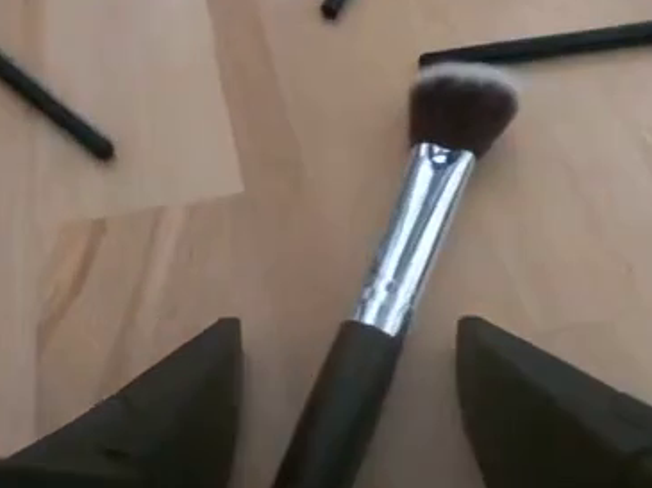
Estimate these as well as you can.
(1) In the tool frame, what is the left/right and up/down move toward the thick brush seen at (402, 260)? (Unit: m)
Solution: right by 0.008, then up by 0.017
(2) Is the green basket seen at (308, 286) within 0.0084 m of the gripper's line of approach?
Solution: Not found
